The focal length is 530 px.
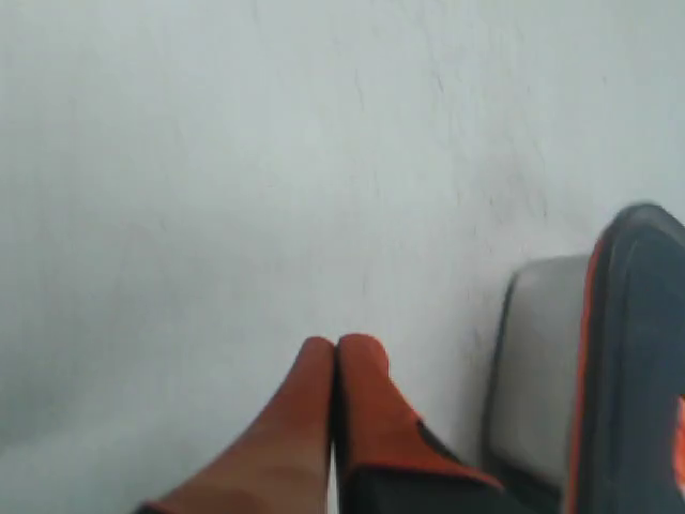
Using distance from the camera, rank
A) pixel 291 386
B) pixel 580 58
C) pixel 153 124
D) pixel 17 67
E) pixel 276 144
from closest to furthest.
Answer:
pixel 291 386
pixel 17 67
pixel 153 124
pixel 276 144
pixel 580 58

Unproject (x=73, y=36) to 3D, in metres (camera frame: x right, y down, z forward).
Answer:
(-0.078, -0.058, 0.155)

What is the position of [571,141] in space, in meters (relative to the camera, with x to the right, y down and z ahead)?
(0.148, -0.060, 0.341)

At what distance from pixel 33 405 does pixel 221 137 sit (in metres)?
0.100

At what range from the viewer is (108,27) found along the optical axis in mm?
162

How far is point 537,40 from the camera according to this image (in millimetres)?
320

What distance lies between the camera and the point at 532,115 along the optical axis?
315 mm

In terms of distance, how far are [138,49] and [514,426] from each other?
0.242 meters

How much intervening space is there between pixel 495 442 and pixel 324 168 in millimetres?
170

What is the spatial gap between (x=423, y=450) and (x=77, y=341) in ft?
0.397

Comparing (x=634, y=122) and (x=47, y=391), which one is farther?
(x=634, y=122)

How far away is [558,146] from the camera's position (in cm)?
33.1

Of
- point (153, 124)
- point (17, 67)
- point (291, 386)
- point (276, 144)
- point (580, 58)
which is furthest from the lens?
point (580, 58)

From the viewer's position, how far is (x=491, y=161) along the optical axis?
11.32 inches

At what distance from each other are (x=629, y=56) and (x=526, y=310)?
25.6cm

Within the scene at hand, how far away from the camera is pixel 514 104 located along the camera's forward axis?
30.3 centimetres

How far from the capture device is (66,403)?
15.4 centimetres

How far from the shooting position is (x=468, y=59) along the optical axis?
0.277m

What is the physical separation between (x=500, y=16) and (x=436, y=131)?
0.294ft

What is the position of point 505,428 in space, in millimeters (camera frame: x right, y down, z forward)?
(85, 100, 274)

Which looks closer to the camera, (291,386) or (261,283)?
(291,386)

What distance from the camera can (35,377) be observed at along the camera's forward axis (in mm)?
149

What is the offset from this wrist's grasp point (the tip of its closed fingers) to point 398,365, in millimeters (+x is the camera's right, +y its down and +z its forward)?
(27, 27, 118)

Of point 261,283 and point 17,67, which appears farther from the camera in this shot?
point 261,283

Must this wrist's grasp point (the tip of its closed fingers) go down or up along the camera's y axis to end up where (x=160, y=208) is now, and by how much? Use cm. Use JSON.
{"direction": "up", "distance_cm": 4.0}

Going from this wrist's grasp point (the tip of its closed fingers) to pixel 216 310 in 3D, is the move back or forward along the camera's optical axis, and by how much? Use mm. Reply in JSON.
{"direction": "forward", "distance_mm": 64}

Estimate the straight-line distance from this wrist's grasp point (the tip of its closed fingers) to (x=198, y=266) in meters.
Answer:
0.079
